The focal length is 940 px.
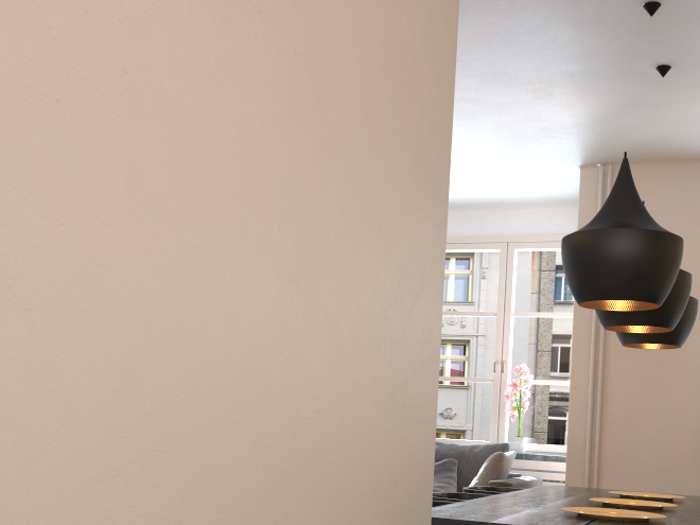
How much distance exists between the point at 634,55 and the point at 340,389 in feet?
13.3

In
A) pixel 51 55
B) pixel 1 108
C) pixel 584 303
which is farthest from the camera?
pixel 584 303

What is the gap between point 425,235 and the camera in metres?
1.25

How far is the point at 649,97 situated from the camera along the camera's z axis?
16.8ft

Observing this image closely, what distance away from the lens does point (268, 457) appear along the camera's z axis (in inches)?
32.5

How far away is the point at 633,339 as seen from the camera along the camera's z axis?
441 centimetres

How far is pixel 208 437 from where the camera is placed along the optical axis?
73cm

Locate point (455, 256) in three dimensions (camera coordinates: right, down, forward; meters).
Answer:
(7.26, -0.41, 64.91)

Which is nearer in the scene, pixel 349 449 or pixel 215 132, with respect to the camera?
pixel 215 132

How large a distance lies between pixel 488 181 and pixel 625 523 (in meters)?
4.31

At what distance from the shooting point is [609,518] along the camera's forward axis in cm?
304

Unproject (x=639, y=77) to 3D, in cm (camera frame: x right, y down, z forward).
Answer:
(147, -93, 489)

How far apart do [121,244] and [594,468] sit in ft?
19.0

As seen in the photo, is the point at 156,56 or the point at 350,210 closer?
the point at 156,56

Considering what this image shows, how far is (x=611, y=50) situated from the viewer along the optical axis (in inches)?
180

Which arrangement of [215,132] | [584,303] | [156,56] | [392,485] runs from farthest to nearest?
1. [584,303]
2. [392,485]
3. [215,132]
4. [156,56]

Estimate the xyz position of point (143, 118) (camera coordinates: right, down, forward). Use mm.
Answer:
(-142, -98, 668)

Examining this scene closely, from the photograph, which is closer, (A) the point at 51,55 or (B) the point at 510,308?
(A) the point at 51,55

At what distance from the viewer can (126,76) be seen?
65 centimetres

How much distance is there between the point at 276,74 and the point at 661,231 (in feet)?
8.14

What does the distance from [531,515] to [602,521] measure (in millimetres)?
230

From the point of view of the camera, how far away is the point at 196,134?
0.73 meters

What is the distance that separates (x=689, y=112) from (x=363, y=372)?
478 cm
